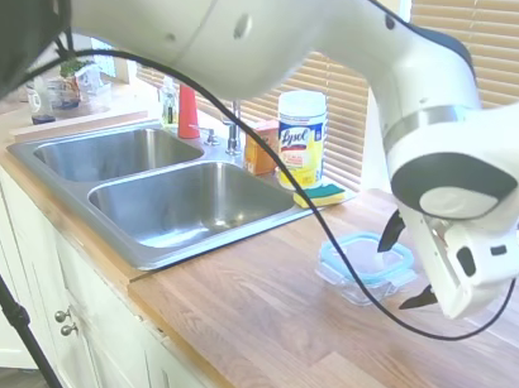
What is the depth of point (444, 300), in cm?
58.8
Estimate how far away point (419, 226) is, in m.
0.616
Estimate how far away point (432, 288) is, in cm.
62.0
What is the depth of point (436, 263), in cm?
59.5
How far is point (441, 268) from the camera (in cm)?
58.8
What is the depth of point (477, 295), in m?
0.536
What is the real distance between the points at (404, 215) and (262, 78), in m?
0.376
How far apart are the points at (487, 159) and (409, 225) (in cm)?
22.2
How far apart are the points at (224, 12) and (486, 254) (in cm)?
37.1
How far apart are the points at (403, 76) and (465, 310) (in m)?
0.260
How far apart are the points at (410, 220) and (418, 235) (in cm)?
2.3
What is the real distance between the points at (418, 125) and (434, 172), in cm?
4.6
